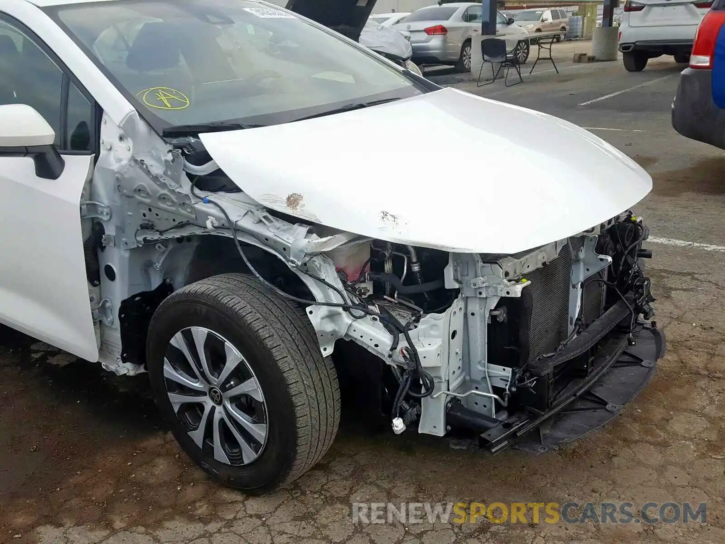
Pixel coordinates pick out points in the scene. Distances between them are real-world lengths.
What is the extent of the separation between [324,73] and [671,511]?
2.36 meters

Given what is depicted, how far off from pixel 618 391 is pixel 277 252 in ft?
4.79

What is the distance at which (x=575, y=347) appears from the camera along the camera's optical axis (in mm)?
2592

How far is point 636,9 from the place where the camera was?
40.0ft

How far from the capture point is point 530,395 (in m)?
2.41

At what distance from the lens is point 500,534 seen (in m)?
2.36

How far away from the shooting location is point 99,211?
8.62 ft

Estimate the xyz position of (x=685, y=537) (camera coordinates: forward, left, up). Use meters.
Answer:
(2.31, -1.08, -0.89)

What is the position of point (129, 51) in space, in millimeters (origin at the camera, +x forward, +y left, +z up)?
(2889, 974, 923)

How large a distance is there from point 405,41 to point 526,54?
6.23m

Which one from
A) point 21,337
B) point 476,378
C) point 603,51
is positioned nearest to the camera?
point 476,378

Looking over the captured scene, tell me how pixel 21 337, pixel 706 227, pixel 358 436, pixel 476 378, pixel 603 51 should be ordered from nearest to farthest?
pixel 476 378, pixel 358 436, pixel 21 337, pixel 706 227, pixel 603 51

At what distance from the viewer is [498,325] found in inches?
96.5

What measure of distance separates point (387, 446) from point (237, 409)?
723mm

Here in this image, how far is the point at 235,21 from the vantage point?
133 inches

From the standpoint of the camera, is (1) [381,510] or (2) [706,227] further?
(2) [706,227]

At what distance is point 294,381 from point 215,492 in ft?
2.35

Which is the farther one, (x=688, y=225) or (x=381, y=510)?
(x=688, y=225)

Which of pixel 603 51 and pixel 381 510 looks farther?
pixel 603 51

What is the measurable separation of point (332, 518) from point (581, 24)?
98.7 feet

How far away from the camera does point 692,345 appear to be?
11.7ft

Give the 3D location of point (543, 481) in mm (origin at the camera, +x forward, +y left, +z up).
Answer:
(2631, -688, -797)

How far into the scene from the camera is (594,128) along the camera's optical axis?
29.6 ft
